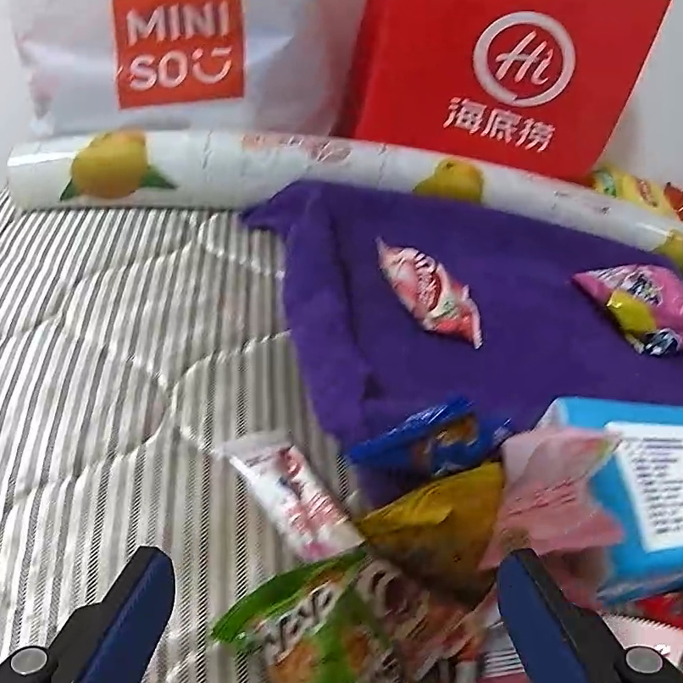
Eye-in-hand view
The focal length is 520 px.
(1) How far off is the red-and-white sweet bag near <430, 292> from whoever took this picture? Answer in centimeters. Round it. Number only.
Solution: 31
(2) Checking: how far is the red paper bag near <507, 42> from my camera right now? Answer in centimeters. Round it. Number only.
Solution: 30
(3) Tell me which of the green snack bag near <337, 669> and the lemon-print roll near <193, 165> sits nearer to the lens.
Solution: green snack bag
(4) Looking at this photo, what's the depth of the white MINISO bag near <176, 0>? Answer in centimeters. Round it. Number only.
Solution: 24
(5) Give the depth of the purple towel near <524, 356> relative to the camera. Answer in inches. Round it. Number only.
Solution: 13
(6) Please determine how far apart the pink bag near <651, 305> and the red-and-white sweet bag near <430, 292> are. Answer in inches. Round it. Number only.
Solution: 7
